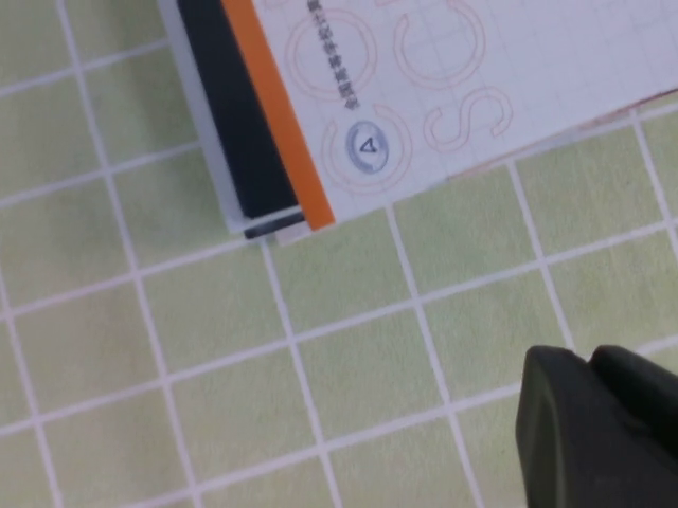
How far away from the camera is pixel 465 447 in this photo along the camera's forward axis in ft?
0.751

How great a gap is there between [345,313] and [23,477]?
12.9cm

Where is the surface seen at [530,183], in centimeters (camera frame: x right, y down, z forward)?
(7.2, -2.9, 23.6)

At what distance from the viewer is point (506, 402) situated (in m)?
0.230

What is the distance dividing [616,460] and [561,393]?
1.8 centimetres

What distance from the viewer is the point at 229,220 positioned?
0.214 metres

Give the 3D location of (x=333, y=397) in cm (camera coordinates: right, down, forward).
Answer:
(0.0, 4.9, 23.1)

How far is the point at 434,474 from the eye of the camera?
0.749ft

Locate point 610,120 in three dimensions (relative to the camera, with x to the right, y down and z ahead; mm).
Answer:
(102, -52, 237)

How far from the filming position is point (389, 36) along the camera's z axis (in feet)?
0.594

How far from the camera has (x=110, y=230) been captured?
23.8cm

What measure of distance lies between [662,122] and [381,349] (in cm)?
13.2

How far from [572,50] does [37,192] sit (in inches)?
7.43

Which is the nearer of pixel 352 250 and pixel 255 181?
pixel 255 181

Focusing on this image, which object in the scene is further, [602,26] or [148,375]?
[148,375]

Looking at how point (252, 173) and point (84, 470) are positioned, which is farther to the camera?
point (84, 470)

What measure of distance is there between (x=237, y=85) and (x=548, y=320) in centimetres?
13.5

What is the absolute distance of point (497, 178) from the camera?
0.236 metres

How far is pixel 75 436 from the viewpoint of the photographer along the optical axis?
0.760 ft

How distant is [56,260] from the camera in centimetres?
23.7

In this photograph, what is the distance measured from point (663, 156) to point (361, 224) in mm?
112
